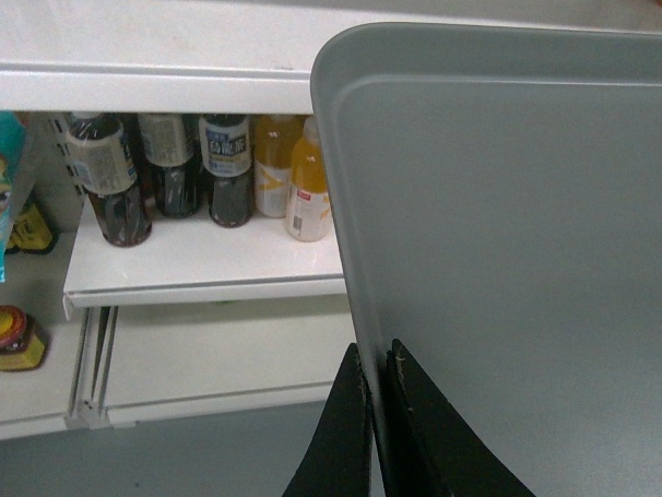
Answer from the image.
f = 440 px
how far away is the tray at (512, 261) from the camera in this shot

0.123 m.

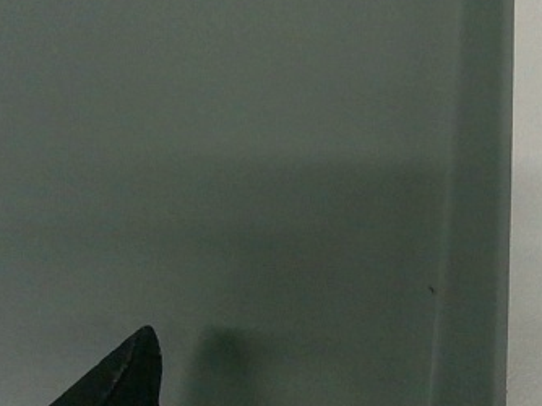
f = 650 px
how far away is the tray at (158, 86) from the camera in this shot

0.137 m.

